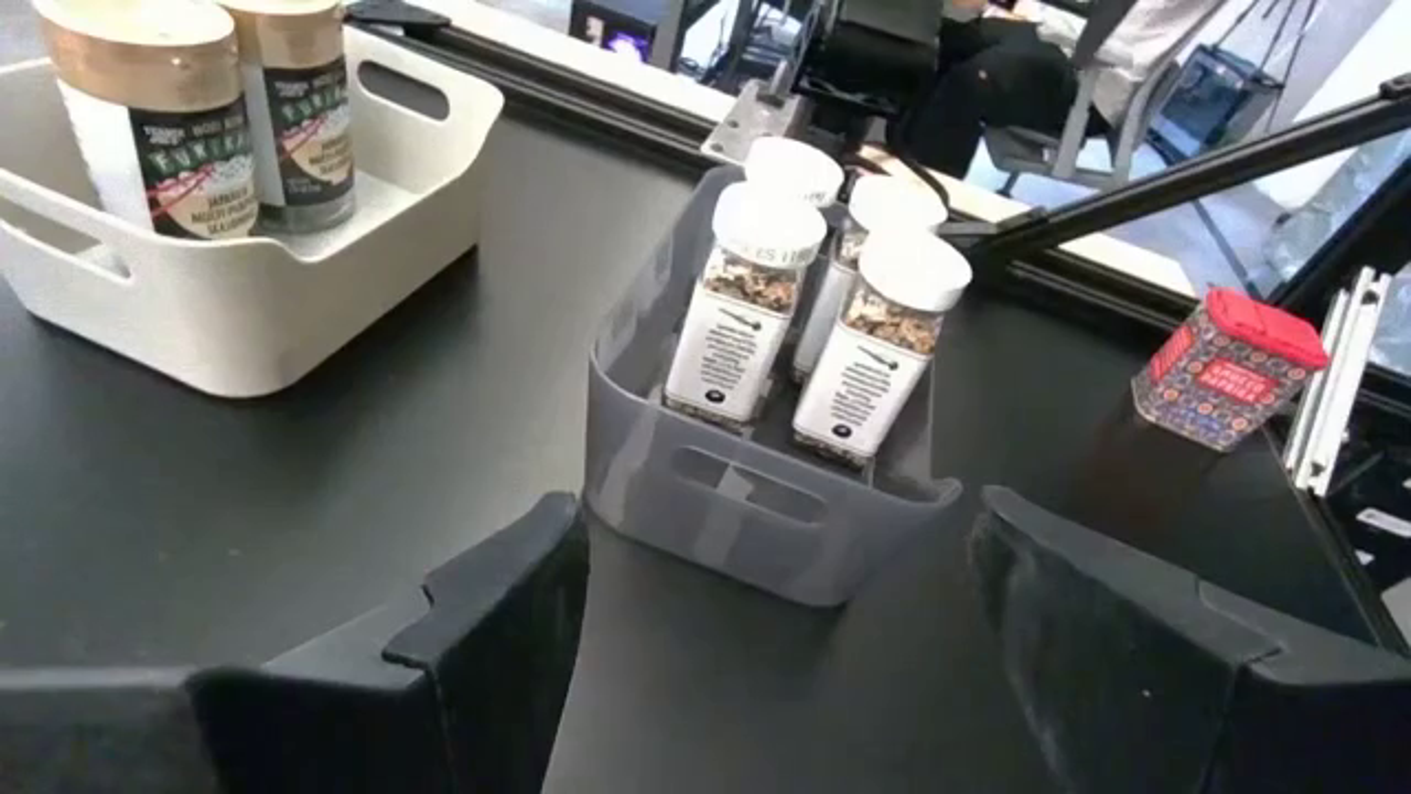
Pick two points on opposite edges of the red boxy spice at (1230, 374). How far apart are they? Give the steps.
Physical span ≈ 7.2 cm
Edges: (1180, 329), (1272, 411)
Apparent span = √((1272 - 1180)² + (411 - 329)²) = 123 px
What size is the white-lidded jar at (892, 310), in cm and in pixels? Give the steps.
Physical span ≈ 11.0 cm
Edges: (823, 451), (931, 234)
Apparent span = √((931 - 823)² + (451 - 234)²) = 242 px
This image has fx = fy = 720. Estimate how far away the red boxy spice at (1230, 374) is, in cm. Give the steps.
Depth = focal length × physical span / apparent span = 720 × 7.2 / 123 = 42.1 cm
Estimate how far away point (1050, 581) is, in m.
0.084
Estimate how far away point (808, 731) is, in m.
0.258
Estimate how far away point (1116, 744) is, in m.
0.073
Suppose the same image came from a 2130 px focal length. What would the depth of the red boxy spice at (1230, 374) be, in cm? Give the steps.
Depth = focal length × physical span / apparent span = 2130 × 7.2 / 123 = 124.7 cm
